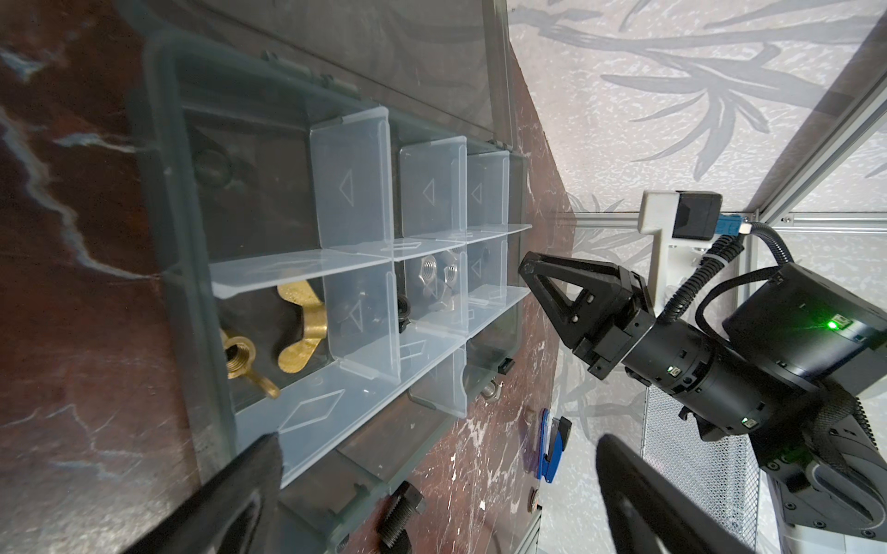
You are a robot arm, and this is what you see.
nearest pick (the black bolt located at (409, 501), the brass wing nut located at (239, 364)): The brass wing nut.
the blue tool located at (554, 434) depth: 0.711m.
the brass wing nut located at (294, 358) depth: 0.162m.
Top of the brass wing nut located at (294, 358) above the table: 0.019m.
